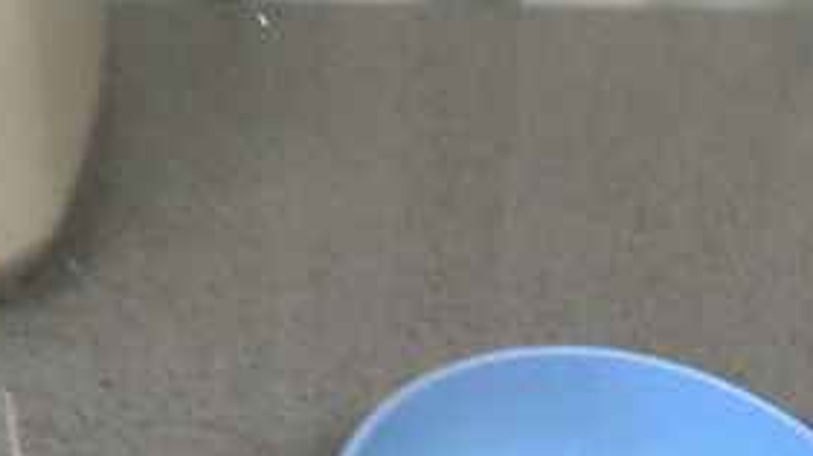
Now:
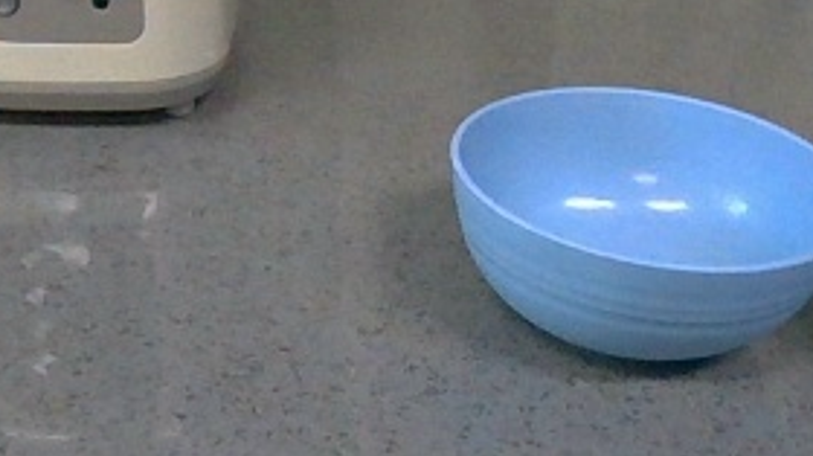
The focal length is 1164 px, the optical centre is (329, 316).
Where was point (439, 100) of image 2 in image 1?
[353, 252]
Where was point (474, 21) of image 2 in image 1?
[409, 100]
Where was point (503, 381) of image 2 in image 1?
out of view
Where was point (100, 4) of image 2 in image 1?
out of view
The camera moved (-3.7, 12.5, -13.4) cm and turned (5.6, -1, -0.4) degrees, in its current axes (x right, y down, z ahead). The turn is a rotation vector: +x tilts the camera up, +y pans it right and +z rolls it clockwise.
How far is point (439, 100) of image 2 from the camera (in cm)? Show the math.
In image 1: (353, 252)
Lens distortion: small
With the camera's turn undone = (353, 252) rotated by (-5.6, 1, 0.4) degrees = (373, 366)
Shift in y = 366 - 100 = 266 px
Pixels from centre = 366 - 316 = 50 px
Depth = (focal length * move down - pixels from centre * move ahead) / shift = (1164 * 12.5 - 50 * (-13.4)) / 266 = (14550 - (-670)) / 266 = 15220 / 266 = 57.2 cm
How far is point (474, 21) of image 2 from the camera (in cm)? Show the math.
In image 1: (409, 100)
Lens distortion: small
With the camera's turn undone = (409, 100) rotated by (-5.6, 1, 0.4) degrees = (429, 216)
Shift in y = 216 - 21 = 195 px
Pixels from centre = 216 - 316 = -100 px
Depth = (focal length * move down - pixels from centre * move ahead) / shift = (1164 * 12.5 - (-100) * (-13.4)) / 195 = (14550 - 1340) / 195 = 13210 / 195 = 67.7 cm
